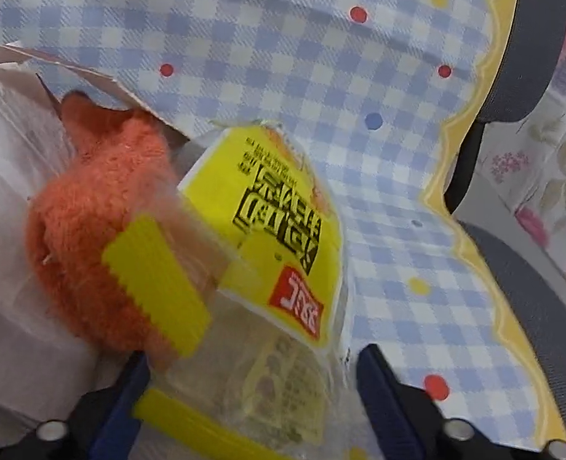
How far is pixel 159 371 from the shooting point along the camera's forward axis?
0.099 metres

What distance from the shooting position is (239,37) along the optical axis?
23.4 cm

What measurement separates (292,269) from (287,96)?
0.567 ft

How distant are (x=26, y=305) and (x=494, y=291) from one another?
266 millimetres

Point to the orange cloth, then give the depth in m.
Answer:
(87, 207), 0.096 m

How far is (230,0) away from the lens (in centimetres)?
21.6

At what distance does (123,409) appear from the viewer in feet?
0.261

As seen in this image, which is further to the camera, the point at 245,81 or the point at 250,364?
the point at 245,81

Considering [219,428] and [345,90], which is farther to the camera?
[345,90]

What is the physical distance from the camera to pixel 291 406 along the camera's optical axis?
0.114 m

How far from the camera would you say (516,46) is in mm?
248

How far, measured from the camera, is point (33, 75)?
0.434ft

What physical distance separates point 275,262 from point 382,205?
179 millimetres

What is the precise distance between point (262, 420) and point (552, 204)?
50.5cm

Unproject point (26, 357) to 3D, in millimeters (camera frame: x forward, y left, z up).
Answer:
(94, 80, -39)

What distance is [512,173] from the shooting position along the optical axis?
490 mm

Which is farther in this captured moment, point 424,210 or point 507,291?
point 424,210

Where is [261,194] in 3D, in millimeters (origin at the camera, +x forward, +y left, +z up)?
(146, 8, 14)
